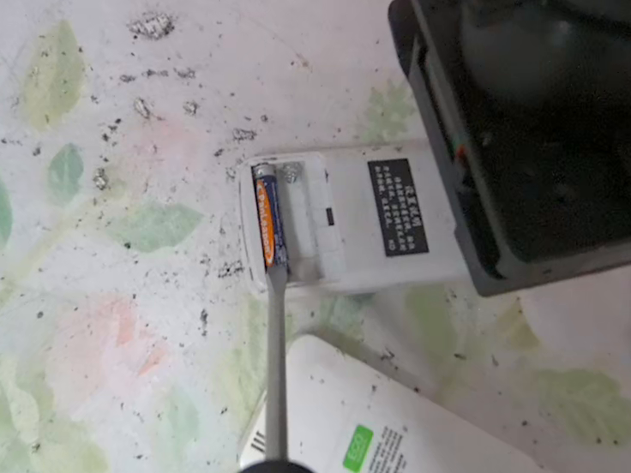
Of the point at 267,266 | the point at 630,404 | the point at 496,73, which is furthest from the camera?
the point at 630,404

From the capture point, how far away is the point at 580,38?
0.108 metres

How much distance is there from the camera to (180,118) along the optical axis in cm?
23.4

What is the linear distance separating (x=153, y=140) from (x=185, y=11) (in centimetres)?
5.5

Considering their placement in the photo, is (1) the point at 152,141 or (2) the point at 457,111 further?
(1) the point at 152,141

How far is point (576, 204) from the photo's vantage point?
13.9 centimetres

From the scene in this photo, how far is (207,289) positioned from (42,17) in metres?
0.126

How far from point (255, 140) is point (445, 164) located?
0.335 feet

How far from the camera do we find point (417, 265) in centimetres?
21.6

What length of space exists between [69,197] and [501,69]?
0.168m

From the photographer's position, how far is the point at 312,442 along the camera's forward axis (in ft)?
0.687

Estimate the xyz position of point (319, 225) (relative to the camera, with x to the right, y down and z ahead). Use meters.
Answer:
(0.001, -0.004, 0.217)

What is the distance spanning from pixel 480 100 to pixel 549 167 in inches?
0.88

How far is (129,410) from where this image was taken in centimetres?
21.5

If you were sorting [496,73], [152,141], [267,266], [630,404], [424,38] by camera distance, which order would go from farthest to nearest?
[630,404] → [152,141] → [267,266] → [424,38] → [496,73]

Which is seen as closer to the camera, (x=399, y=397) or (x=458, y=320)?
(x=399, y=397)

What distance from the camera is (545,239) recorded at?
0.447ft

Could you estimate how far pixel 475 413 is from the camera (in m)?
0.242

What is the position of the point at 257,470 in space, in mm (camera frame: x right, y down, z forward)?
(-10, 37, 97)

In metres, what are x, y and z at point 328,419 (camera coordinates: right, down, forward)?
(0.004, 0.062, 0.211)

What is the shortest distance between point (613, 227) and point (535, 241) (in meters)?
0.018

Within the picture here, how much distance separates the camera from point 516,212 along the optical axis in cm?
13.9

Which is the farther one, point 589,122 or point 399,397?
point 399,397
